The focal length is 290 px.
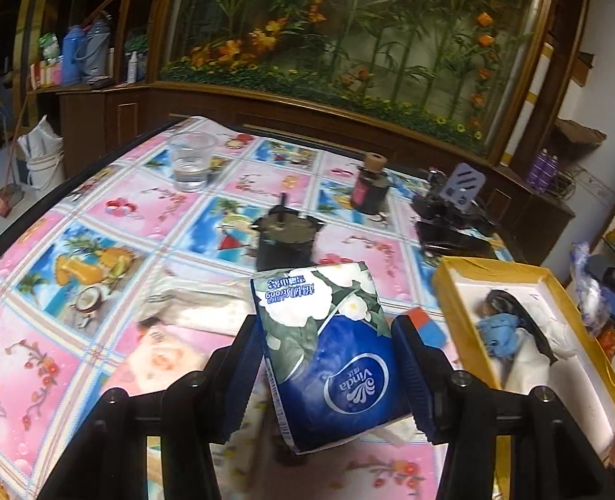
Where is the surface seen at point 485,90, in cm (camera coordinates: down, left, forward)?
(-80.8, -88.2, 111.3)

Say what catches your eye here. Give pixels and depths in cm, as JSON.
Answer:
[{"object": "tablecloth", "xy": [106, 219], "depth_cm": 31.0}, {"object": "tissue pack", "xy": [330, 353], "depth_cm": 10.4}]

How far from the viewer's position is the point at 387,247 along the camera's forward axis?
40.2 centimetres

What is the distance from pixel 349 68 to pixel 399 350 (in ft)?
4.53

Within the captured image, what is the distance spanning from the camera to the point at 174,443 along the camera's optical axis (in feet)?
0.17

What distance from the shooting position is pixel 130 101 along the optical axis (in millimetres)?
1152

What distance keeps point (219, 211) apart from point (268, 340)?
12.20 inches

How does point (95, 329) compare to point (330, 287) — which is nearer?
point (330, 287)

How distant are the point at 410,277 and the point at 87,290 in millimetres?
378

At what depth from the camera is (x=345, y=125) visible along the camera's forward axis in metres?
1.22

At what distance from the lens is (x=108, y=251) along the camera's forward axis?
278 mm

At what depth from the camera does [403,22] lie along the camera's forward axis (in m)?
0.98

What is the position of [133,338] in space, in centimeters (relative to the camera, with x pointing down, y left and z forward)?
(7.7, 15.2, 21.4)

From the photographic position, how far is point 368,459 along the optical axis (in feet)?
0.58

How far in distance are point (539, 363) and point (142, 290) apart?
1.334ft

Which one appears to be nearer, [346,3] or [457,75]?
[346,3]

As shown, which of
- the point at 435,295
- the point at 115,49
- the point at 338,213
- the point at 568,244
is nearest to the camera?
the point at 435,295

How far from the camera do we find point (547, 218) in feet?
3.89
